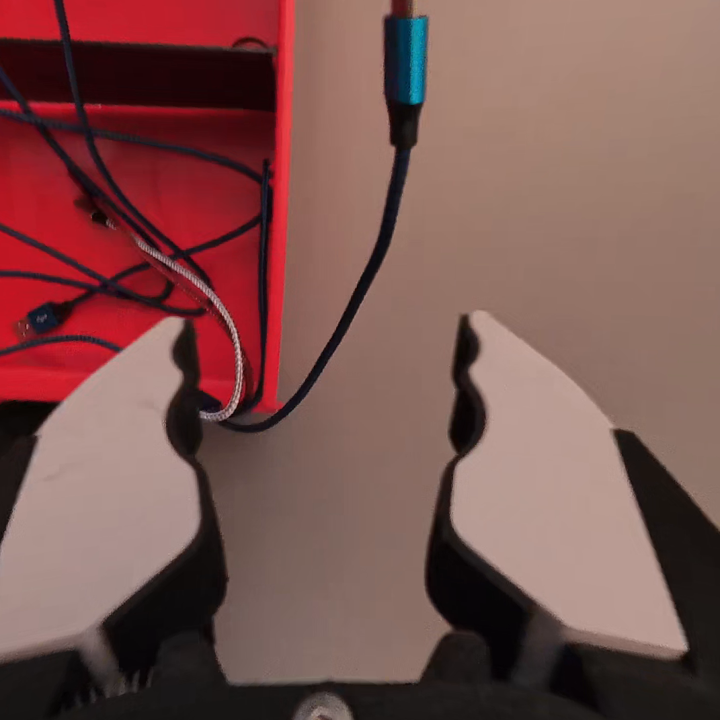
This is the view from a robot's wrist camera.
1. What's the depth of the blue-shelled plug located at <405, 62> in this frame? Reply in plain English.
Depth: 13.2 cm.
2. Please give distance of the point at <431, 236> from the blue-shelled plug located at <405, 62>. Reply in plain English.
Roughly 16.7 cm in a straight line.
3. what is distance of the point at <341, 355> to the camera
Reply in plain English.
30.3 cm or so.
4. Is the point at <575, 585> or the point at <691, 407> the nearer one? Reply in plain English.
That's the point at <575, 585>.
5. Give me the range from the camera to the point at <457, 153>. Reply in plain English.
29.1 cm.
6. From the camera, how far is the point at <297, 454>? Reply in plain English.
Depth: 31.1 cm.
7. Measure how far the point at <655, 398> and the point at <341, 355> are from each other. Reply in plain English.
17.9 cm
